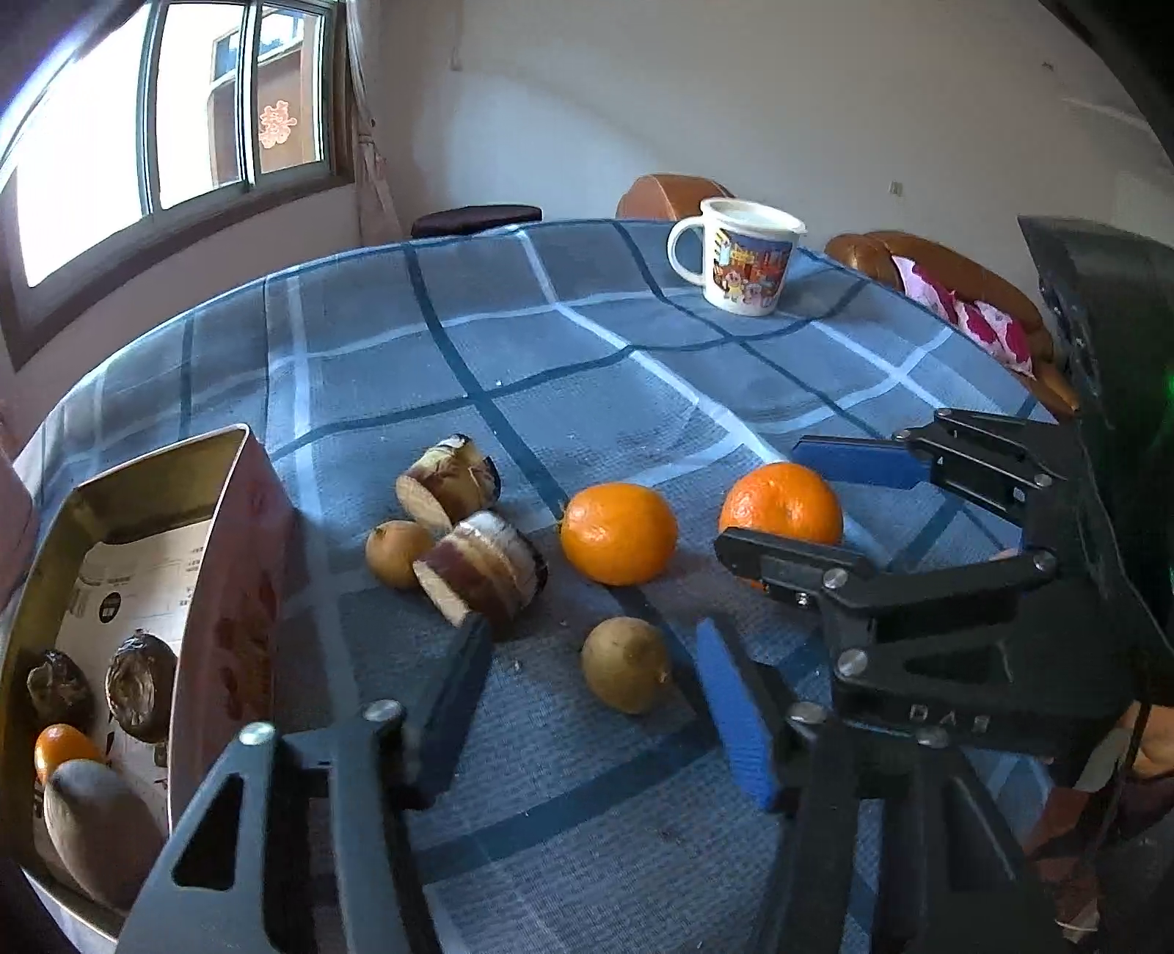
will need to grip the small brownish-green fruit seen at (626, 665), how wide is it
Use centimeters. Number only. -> 2.5
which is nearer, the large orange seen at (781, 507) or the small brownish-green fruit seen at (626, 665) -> small brownish-green fruit
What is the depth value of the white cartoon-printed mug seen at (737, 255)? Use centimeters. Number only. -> 33.2
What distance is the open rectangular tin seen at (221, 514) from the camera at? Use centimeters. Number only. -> 11.2
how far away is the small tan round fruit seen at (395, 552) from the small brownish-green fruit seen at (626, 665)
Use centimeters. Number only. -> 8.4
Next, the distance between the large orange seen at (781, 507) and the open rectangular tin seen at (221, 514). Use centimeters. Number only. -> 19.2
